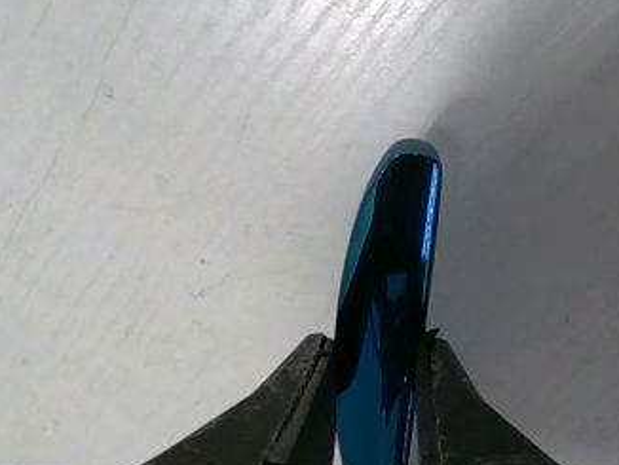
What's the spatial distance between point (443,126) and the blue knife at (392,264) in inches? Answer in a sentence. -> It comes to 1.1 inches.
What's the length of the vector from point (614,164) to point (543,71) in inches? Tell me briefly. -> 0.9 inches
what is distance of the blue knife at (392,264) to the camera
In inches, please. Tell me briefly. -> 5.3 inches from the camera.
Which lies at the greater depth: point (543,71) or point (266,344)? Answer in a sentence. -> Point (266,344) lies farther out.
Straight-line distance, point (150,188) to point (266,344) in inches? Answer in a sentence. -> That's roughly 1.7 inches.
From where this photo was taken, how far away is point (88,107) in inches? Tell me briefly. -> Somewhere near 6.4 inches.
